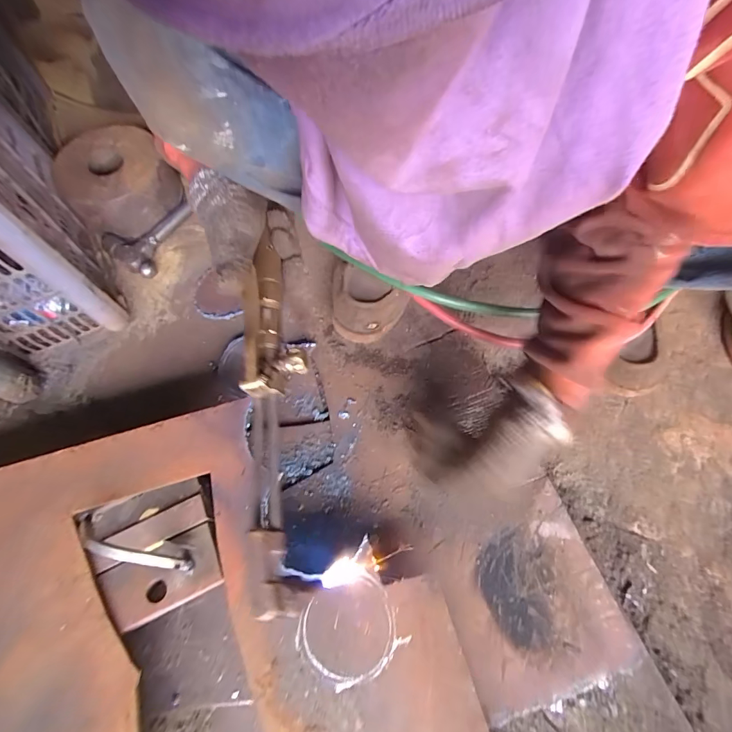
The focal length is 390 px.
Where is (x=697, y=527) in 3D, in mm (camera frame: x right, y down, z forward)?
(399, 195, 471)

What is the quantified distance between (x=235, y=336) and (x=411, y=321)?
9.96 inches

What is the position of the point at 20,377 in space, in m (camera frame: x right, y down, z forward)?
(-0.439, 0.015, 0.497)

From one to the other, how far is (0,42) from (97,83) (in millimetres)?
182

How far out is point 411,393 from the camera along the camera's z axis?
51.6 cm

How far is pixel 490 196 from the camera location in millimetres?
204

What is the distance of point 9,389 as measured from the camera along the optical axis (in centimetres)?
48.9

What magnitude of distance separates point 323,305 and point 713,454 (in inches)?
21.71

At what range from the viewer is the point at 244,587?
0.378m

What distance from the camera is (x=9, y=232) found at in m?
0.389

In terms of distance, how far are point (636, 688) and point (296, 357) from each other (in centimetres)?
45.8

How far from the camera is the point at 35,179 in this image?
0.518 metres

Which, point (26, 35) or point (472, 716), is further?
point (26, 35)

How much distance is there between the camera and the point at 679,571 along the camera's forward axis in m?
0.453

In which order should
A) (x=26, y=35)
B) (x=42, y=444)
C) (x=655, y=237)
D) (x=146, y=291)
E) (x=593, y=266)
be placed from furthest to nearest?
(x=26, y=35) > (x=146, y=291) > (x=42, y=444) > (x=593, y=266) > (x=655, y=237)

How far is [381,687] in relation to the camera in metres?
0.351

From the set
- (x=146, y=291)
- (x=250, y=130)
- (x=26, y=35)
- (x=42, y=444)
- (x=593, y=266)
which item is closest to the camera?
(x=250, y=130)

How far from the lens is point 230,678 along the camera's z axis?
39.5 cm

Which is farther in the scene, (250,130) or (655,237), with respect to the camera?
(655,237)

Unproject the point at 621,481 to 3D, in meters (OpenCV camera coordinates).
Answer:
(0.323, 0.145, 0.493)

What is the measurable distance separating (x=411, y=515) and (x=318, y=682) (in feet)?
0.590

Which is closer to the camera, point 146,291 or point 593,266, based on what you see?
point 593,266

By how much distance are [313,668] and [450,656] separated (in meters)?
0.126
